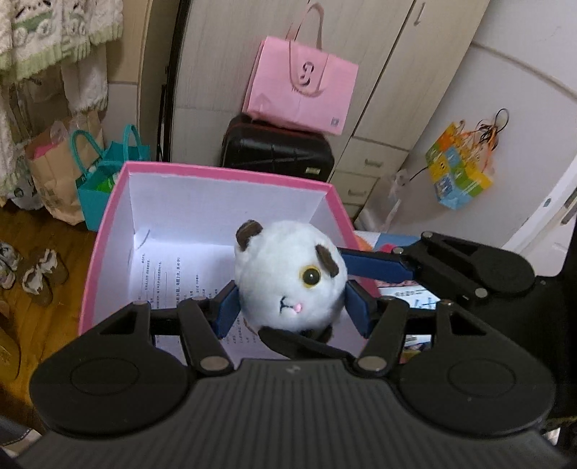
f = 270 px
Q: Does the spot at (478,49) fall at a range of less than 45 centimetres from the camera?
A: Nope.
